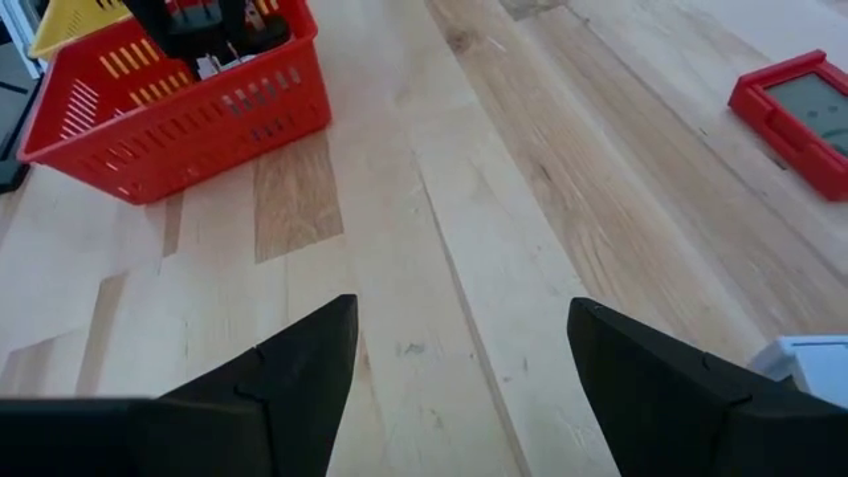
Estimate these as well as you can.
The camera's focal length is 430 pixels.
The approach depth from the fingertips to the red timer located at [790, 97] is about 0.089 metres.
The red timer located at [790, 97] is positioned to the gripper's right.
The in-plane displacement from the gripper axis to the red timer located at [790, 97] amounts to 0.138 metres right and 0.050 metres up.
